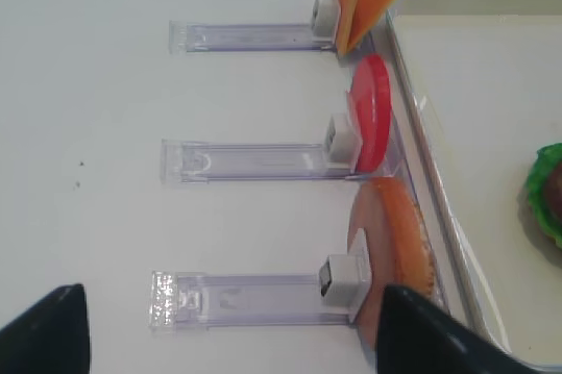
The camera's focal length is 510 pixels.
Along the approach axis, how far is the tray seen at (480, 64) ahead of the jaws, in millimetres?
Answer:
Roughly 368 mm.
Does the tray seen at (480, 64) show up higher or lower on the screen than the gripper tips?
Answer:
The tray seen at (480, 64) is higher in the photo.
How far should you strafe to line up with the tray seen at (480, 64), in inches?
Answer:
Should be 9.0 in right.
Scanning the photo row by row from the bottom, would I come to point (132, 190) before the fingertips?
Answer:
No.
